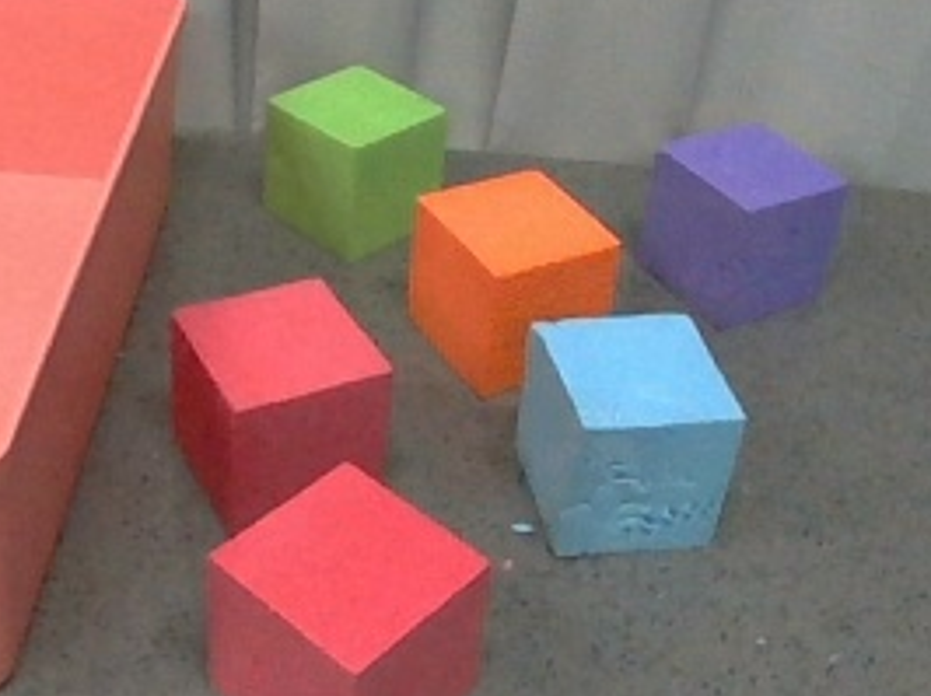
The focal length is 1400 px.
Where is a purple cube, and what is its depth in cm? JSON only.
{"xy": [743, 211], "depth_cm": 57.7}
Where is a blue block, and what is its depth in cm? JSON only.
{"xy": [628, 428], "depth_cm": 45.8}
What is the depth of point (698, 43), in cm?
68.0
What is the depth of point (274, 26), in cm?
69.0
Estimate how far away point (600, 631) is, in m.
0.462
